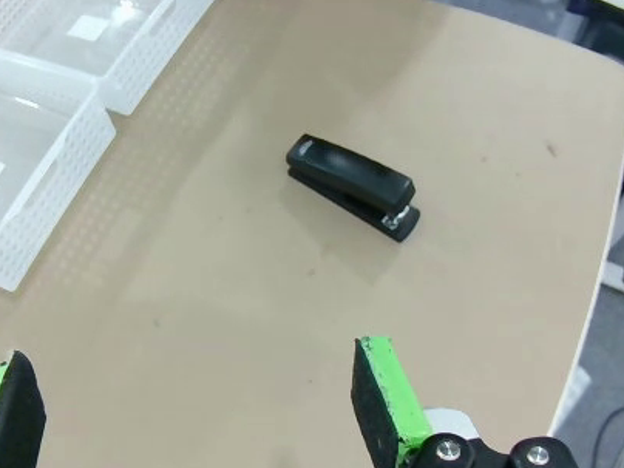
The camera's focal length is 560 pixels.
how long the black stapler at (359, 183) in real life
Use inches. roughly 4.6 inches
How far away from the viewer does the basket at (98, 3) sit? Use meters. roughly 0.654 meters
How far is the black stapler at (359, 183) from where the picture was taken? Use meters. roughly 0.424 meters
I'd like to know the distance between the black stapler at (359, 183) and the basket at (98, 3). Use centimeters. roughly 43.6 centimeters
